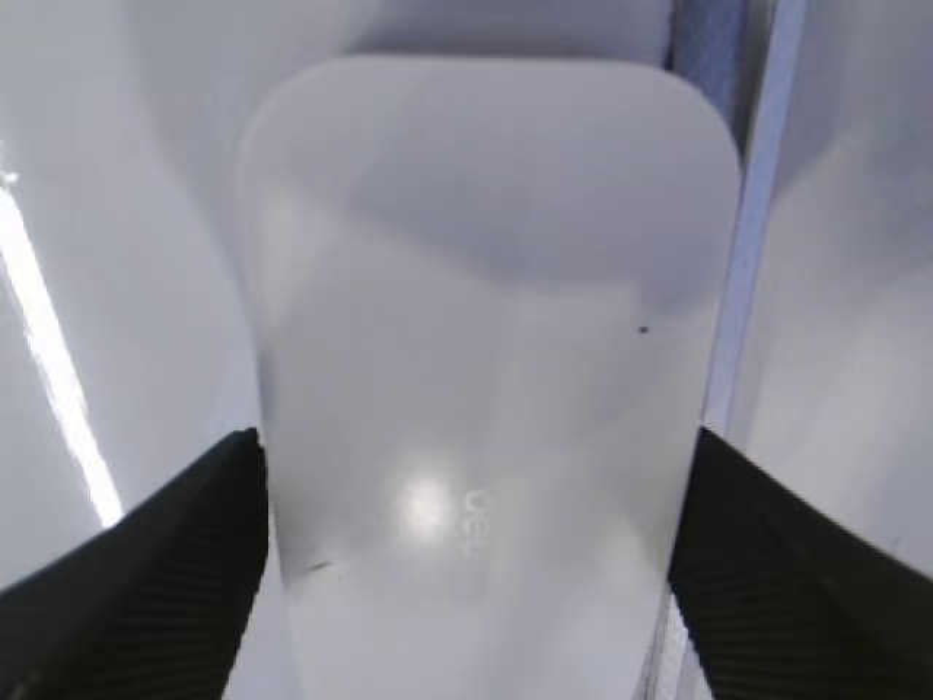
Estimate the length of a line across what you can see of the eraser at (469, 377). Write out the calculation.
Actual size ≈ 6.5 cm
Opposite edges: (261, 377), (706, 377)
Size in pixels = 706 - 261 = 445 px
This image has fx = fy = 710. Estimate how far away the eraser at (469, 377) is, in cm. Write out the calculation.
Distance from the camera = focal length · actual size / size in pixels = 710 · 6.5 / 445 = 10.4 cm
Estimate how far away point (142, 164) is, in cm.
12.2
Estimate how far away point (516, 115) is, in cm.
9.2
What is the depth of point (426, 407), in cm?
10.5
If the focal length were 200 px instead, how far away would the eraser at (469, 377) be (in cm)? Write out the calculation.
Distance from the camera = focal length · actual size / size in pixels = 200 · 6.5 / 445 = 2.9 cm
